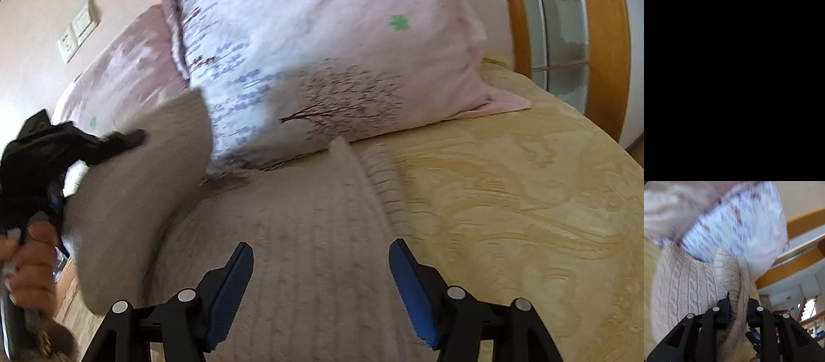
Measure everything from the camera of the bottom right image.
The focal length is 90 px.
The spot at pixel x=715, y=207 is further than the spot at pixel x=700, y=204 by how much? Roughly is fine.
Answer:
1 inch
Determine whether the beige sweater @ x=685, y=286 is located at a distance greater than 2.7 inches from the camera. Reply YES or NO.
Answer:
YES
Pick the nearer of the spot at pixel x=713, y=323 and the spot at pixel x=693, y=273.
Answer:
the spot at pixel x=713, y=323
If I'm looking through this camera, how far away is the spot at pixel x=810, y=278? Roughly is fine.
Answer:
92 inches
Say whether the spot at pixel x=673, y=253 is located less than 11 inches from the camera that shot this. Reply YES or NO.
Answer:
YES
Guess how far the spot at pixel x=727, y=279 is from the lens. Roughly is fine.
Answer:
5 inches
I want to know how far the beige sweater @ x=685, y=286 is from the spot at pixel x=713, y=323. Roughly is fine.
Answer:
4 inches
I want to know how far the spot at pixel x=727, y=279 is from the spot at pixel x=810, y=278. Roughly is fine.
Answer:
146 inches
